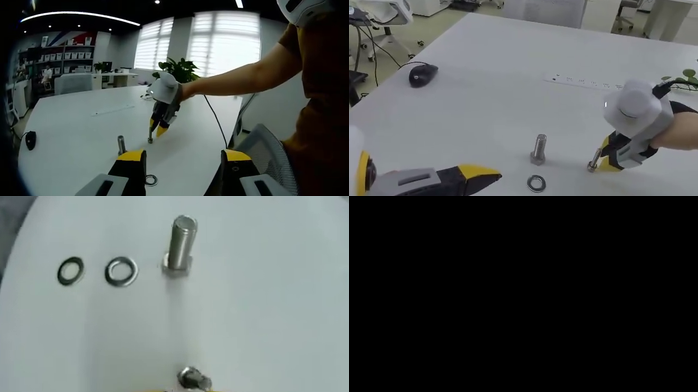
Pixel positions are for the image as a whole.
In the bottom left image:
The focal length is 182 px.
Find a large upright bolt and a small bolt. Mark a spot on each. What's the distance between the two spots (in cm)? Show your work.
Large upright bolt: pixel (180, 245), depth ≈ 14.4 cm
Small bolt: pixel (194, 377), depth ≈ 15.2 cm
Gap across the image ≈ 11.3 cm
Depth gap = 15.2 − 14.4 = 0.8 cm
Total distance = √(gap across the image² + depth gap²) = √(11.3² + 0.8²) = 11.3 cm
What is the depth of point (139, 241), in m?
0.195
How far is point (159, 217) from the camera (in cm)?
20.9
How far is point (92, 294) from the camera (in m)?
0.170
